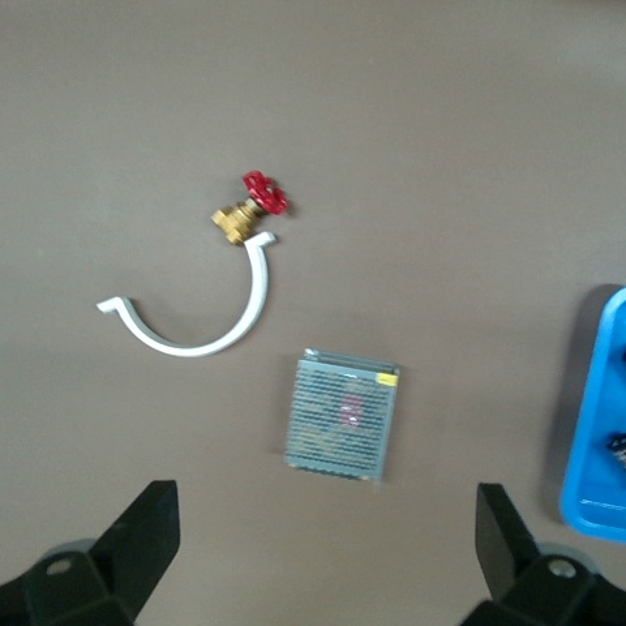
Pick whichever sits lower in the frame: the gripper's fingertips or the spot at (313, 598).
the spot at (313, 598)

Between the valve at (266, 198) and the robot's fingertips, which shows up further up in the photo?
the valve at (266, 198)

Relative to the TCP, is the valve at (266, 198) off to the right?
no

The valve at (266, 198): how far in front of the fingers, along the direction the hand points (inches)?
13.5 inches

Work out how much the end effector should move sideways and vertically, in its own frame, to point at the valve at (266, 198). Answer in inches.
3.2 inches left, 5.9 inches up

